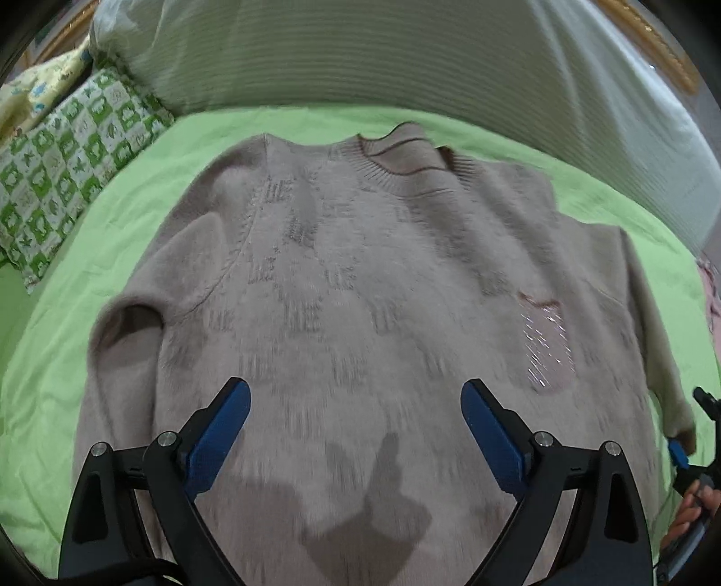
- Straight-line distance, the surface at (369, 169) to the striped bolster at (406, 59)?
A. 2.1 centimeters
B. 8.8 centimeters
C. 18.3 centimeters
D. 4.3 centimeters
- C
- the depth at the striped bolster at (406, 59)?
A. 25.6 centimeters
B. 11.8 centimeters
- A
- Tell me how far into the scene the surface at (298, 110) sits, measured from the camera.
A. 66.0 centimeters
B. 32.3 centimeters
- B
- Compute the norm of the vector from the surface at (476, 278) to the surface at (276, 284).
A. 27.6 centimeters
B. 15.1 centimeters
- B
- Depth of the surface at (455, 232) from the viewer?
A. 6.3 centimeters
B. 3.4 centimeters
C. 21.8 centimeters
D. 11.7 centimeters
- C
- camera to the surface at (410, 258) distance pls
A. 41.7 centimeters
B. 21.1 centimeters
C. 82.6 centimeters
- B
- depth of the surface at (369, 169)
A. 16.6 centimeters
B. 25.4 centimeters
- B
